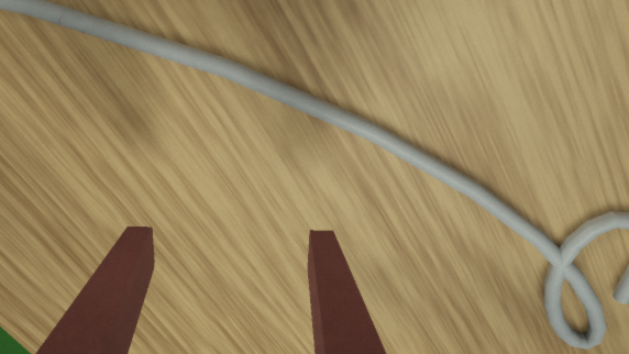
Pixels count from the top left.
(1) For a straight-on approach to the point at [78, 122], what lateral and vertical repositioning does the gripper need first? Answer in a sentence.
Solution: Shift it 2.2 in left and 0.9 in up.
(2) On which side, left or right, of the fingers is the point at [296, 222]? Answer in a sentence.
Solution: I'm going with right.
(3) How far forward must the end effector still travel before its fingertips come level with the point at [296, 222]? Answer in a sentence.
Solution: That'd be 1.6 in.
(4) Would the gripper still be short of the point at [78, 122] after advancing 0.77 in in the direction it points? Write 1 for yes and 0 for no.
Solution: 1
